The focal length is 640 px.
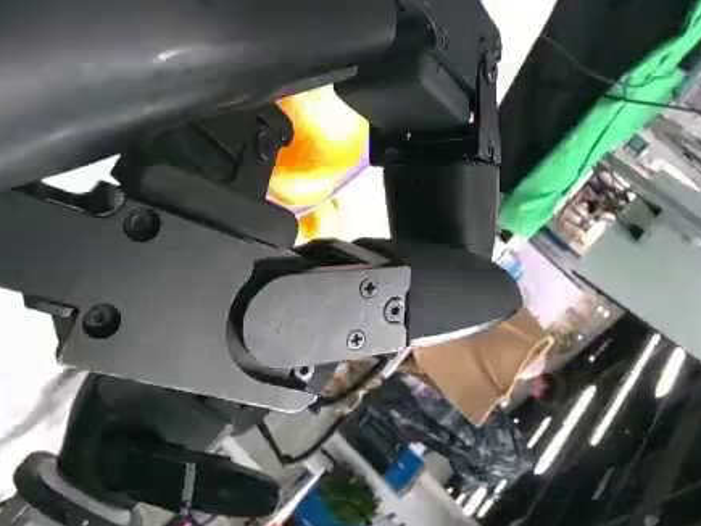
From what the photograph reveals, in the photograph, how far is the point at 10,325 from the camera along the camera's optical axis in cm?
29.9

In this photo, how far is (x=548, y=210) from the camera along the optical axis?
3.496ft

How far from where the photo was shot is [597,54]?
2.774ft

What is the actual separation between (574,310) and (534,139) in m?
5.44

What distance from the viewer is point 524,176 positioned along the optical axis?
102.5 cm

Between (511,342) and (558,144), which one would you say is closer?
(558,144)

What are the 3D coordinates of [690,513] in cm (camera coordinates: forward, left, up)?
(362.5, -198.5, -147.5)

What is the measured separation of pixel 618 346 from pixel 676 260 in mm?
4717

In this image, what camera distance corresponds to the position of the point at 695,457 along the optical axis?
3.82m

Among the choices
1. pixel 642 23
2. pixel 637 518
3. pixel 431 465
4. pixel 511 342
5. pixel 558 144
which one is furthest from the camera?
pixel 431 465

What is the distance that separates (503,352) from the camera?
1471mm

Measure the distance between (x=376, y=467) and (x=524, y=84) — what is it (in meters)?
4.91

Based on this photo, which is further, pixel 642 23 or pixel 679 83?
pixel 679 83

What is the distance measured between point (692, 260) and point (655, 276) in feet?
0.38

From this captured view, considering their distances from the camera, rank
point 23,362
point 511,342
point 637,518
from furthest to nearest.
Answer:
point 637,518 > point 511,342 > point 23,362

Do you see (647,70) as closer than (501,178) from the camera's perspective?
Yes

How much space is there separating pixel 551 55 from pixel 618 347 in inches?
215.76

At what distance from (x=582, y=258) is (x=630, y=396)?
4.12 meters

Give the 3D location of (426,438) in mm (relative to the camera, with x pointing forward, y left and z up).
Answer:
(1954, -232, -531)

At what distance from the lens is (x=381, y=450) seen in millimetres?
5401

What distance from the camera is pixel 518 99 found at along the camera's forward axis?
0.94 m

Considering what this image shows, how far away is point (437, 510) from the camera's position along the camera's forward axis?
539.6cm

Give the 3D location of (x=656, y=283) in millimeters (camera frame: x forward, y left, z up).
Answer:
(1427, -712, -48)
